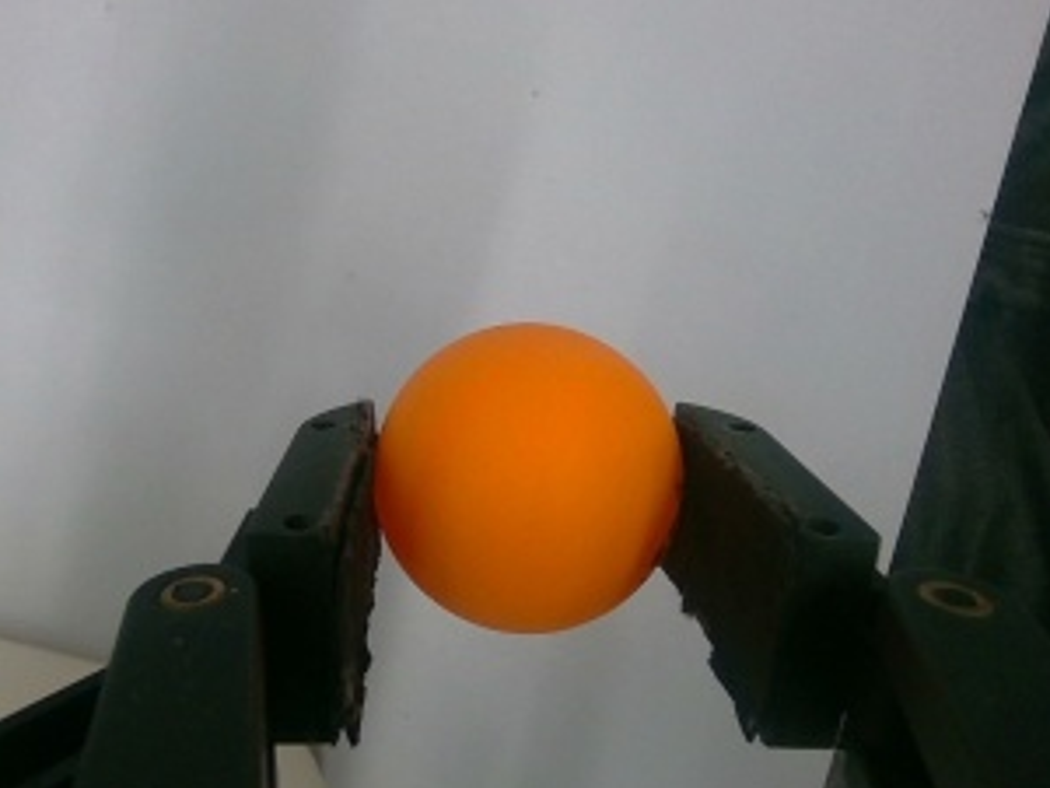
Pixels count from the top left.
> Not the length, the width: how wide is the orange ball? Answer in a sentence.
Width-wise, the orange ball comes in at 0.034 m.
